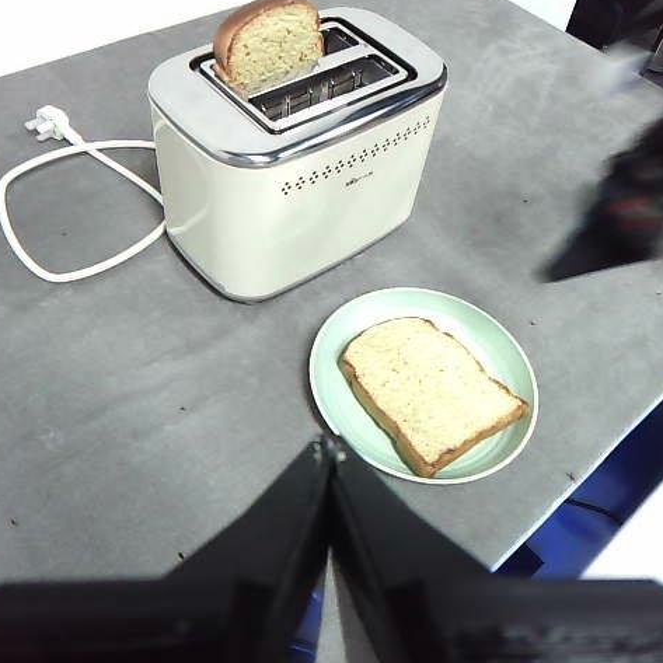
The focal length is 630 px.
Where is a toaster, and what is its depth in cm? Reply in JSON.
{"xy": [292, 187], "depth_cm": 49.5}
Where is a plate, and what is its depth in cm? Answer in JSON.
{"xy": [339, 334], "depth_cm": 58.7}
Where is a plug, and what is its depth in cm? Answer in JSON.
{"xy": [49, 124], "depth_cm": 70.6}
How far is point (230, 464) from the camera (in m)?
0.509
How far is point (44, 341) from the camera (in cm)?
56.1
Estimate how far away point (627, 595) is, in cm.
5.5
